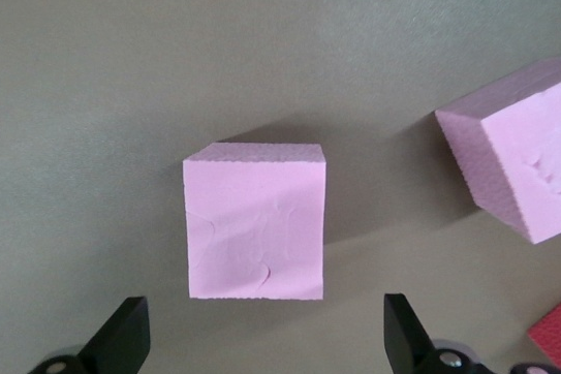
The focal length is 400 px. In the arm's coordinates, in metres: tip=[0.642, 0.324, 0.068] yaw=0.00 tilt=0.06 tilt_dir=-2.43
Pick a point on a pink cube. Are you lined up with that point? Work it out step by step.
Pink cube: at (256, 234)
Spot straight below the gripper: (269, 288)
Offset right in the image ≈ -0.004 m
Offset up in the image ≈ 0.025 m
Image right, in the arm's axes = (cos(yaw), sin(yaw)) = (cos(0.00), sin(0.00)) = (1.000, 0.000)
Image up, in the arm's axes = (-sin(yaw), cos(yaw)) = (0.000, 1.000)
Move = offset right · image right + offset up · image up = -0.004 · (1.000, 0.000) + 0.025 · (0.000, 1.000) = (-0.004, 0.025) m
New position = tip + move = (0.642, 0.324) + (-0.004, 0.025) = (0.638, 0.349) m
Distance to move = √((-0.004)² + 0.025²) = 0.025 m
Lined up (within 0.02 m)? 0.025 ≥ 0.02, so no
